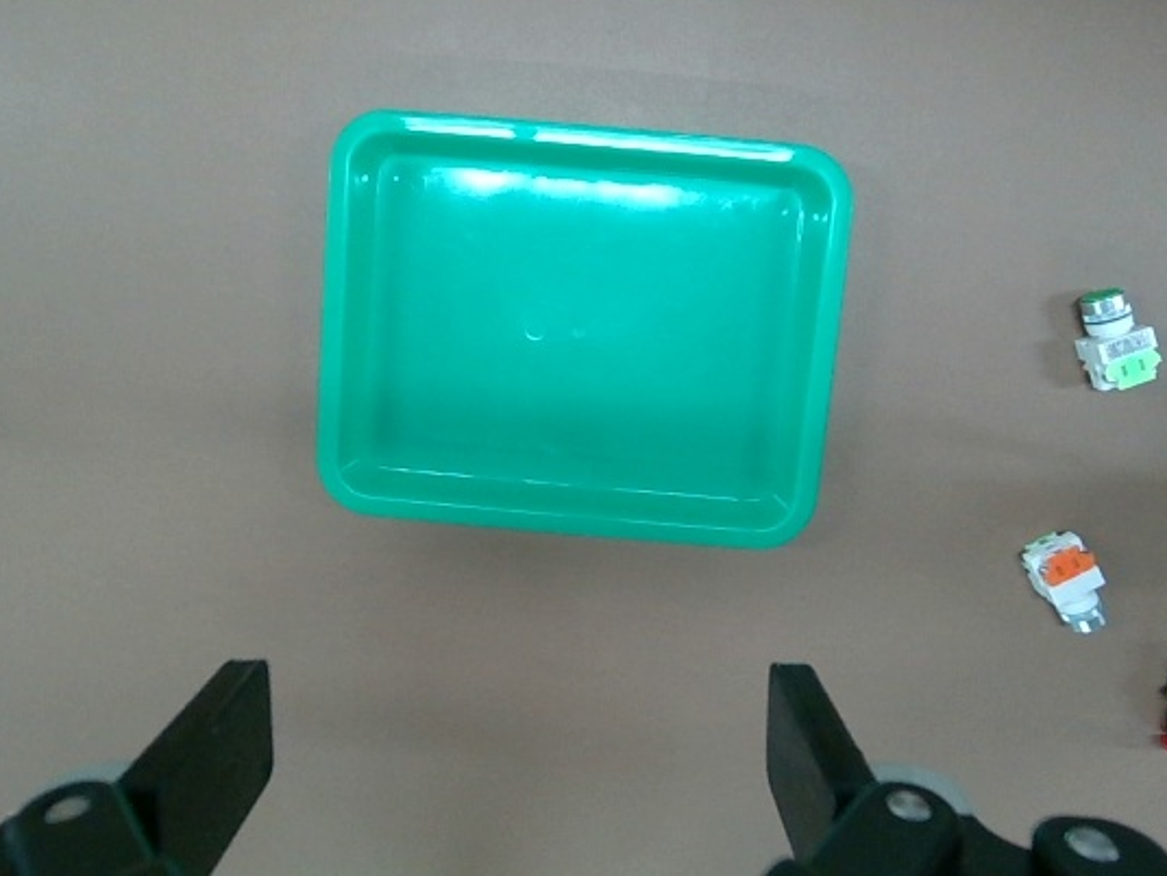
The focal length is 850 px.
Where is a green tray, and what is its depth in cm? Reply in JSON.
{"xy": [569, 332], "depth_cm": 57.2}
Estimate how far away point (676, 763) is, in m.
0.611
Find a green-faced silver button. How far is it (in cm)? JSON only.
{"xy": [1120, 351], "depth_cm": 54.1}
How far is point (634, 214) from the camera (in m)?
0.561
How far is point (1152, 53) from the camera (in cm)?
54.0
